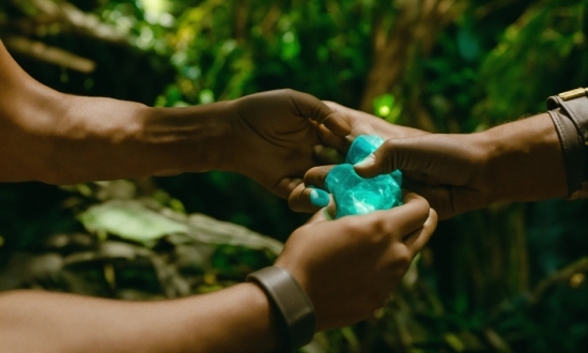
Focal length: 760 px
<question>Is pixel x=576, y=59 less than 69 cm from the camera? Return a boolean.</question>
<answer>false</answer>
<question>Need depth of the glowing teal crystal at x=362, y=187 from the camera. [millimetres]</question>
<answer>764 mm</answer>
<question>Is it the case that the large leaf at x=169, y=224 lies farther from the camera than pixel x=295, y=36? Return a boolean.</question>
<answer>false</answer>
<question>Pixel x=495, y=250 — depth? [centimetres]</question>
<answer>127.3 cm</answer>
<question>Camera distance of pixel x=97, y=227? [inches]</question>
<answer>39.0 in</answer>
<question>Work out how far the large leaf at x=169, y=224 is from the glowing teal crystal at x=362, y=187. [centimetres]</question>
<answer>35.6 cm</answer>
